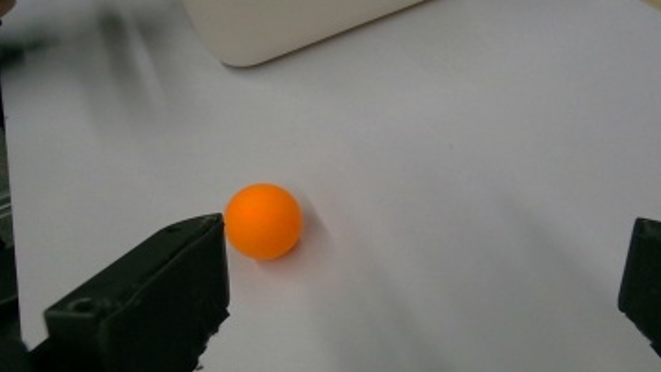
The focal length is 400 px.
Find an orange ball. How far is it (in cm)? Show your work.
Position in the image: (261, 210)
Edges: (262, 184), (262, 260)
Apparent span = 260 - 184 = 76 px
Actual span ≈ 3.9 cm
Depth = focal length · actual span / apparent span = 400 · 3.9 / 76 = 20.5 cm
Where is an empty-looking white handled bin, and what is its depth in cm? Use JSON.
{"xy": [261, 15], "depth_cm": 28.4}
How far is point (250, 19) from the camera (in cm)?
28.3
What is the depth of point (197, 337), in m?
0.076
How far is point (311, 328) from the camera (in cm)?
19.9
